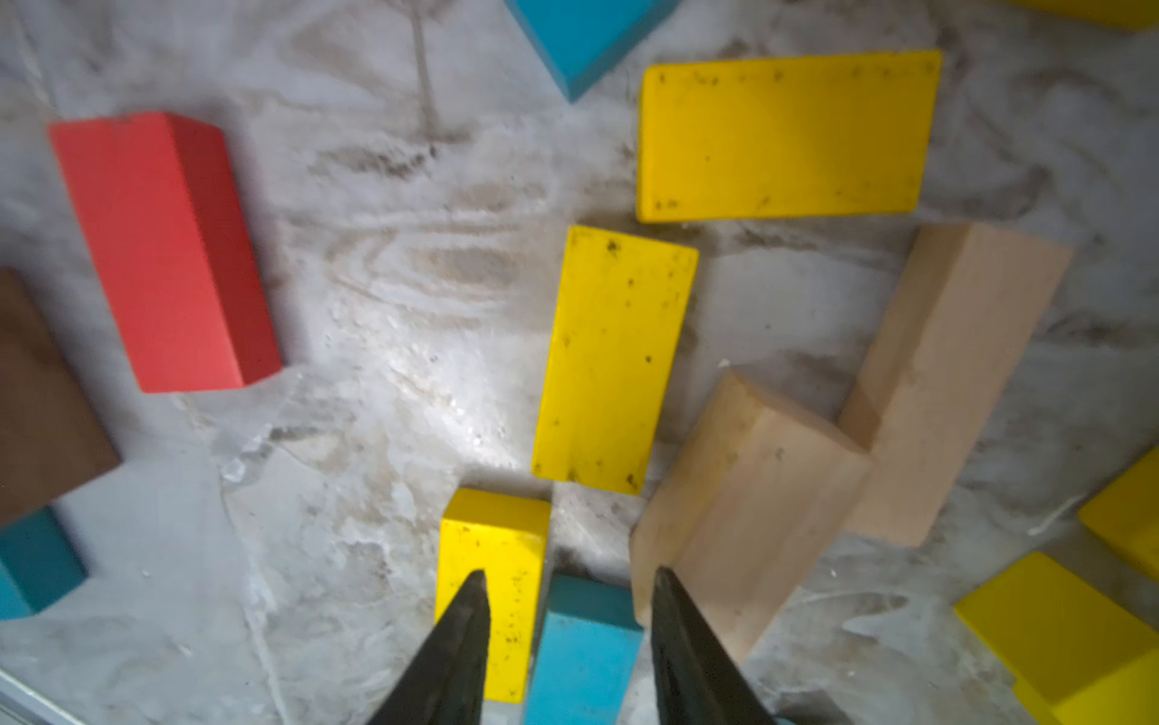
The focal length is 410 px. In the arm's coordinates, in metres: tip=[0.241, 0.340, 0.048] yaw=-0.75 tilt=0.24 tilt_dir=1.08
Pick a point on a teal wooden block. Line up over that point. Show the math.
Teal wooden block: pixel (583, 633)
Going straight down, the gripper lands at: (579, 512)
Offset right in the image ≈ 0.002 m
Offset up in the image ≈ -0.030 m
Image right, in the arm's axes = (cos(yaw), sin(yaw)) = (cos(-0.75), sin(-0.75)) = (0.732, -0.682)
Image up, in the arm's axes = (-sin(yaw), cos(yaw)) = (0.682, 0.732)
Move = offset right · image right + offset up · image up = 0.002 · (0.732, -0.682) + (-0.030) · (0.682, 0.732) = (-0.019, -0.023) m
New position = tip + move = (0.241, 0.340) + (-0.019, -0.023) = (0.222, 0.317) m
Distance to move = √((-0.019)² + (-0.023)²) = 0.030 m
Lined up already (within 0.02 m)? 0.030 ≥ 0.02, so no
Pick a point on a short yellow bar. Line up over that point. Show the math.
Short yellow bar: pixel (495, 540)
Going straight down, the gripper lands at: (579, 512)
Offset right in the image ≈ -0.023 m
Offset up in the image ≈ 0.001 m
Image right, in the arm's axes = (cos(yaw), sin(yaw)) = (cos(-0.75), sin(-0.75)) = (0.732, -0.682)
Image up, in the arm's axes = (-sin(yaw), cos(yaw)) = (0.682, 0.732)
Move = offset right · image right + offset up · image up = -0.023 · (0.732, -0.682) + 0.001 · (0.682, 0.732) = (-0.016, 0.016) m
New position = tip + move = (0.241, 0.340) + (-0.016, 0.016) = (0.225, 0.356) m
Distance to move = √((-0.016)² + 0.016²) = 0.023 m
Lined up already (within 0.02 m)? 0.023 ≥ 0.02, so no
